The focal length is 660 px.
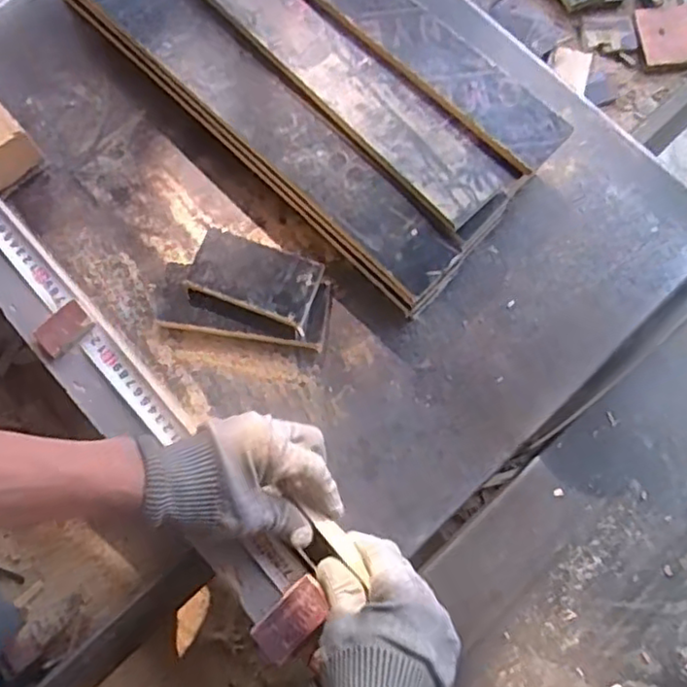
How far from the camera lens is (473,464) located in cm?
59.5

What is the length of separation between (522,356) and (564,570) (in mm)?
187

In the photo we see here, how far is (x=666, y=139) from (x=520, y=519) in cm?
48.8

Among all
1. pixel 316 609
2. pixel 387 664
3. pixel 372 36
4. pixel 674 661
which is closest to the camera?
pixel 387 664

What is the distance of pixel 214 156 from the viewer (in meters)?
0.649

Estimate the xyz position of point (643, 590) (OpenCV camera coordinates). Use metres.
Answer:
(0.251, 0.207, 0.576)

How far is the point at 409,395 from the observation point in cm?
60.5

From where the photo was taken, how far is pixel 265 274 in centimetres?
60.5

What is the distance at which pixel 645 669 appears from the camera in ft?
1.848

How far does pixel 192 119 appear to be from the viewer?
2.111 feet

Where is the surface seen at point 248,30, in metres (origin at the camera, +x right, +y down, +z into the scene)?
(-0.092, -0.301, 0.623)

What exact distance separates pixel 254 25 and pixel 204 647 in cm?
106.8

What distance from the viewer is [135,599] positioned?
0.607m

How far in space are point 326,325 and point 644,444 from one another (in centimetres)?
30.0

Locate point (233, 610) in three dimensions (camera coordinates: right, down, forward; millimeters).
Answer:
(-200, 485, 1216)

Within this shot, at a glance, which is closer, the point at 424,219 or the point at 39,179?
the point at 424,219

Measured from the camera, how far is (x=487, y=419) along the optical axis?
0.603m

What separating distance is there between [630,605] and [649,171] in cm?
39.9

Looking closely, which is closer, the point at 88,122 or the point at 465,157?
the point at 465,157

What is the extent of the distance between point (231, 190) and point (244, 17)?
6.56 inches

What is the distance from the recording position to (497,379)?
611mm

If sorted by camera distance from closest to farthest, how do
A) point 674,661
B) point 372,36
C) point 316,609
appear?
point 316,609 → point 674,661 → point 372,36

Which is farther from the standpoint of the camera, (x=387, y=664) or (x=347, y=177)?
(x=347, y=177)
